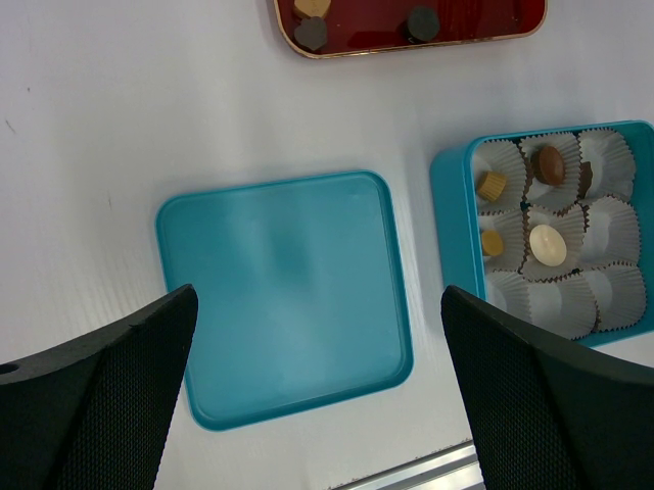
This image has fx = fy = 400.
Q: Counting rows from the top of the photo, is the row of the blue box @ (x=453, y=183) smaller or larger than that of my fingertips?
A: The row number is smaller for the blue box @ (x=453, y=183).
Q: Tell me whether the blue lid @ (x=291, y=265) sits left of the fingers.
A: yep
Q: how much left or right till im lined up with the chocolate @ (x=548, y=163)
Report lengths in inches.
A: My estimate is 8.0 in right.
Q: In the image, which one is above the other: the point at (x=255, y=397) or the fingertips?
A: In the image, the fingertips are above the point at (x=255, y=397).
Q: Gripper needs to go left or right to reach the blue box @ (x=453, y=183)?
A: From what I can see, right.
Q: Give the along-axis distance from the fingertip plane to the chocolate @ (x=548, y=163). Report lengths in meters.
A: I'd say 0.202 m.
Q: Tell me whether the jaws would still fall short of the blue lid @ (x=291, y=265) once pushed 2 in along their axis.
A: yep
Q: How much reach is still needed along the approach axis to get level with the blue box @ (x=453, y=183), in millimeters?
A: Roughly 160 mm ahead of the tips.
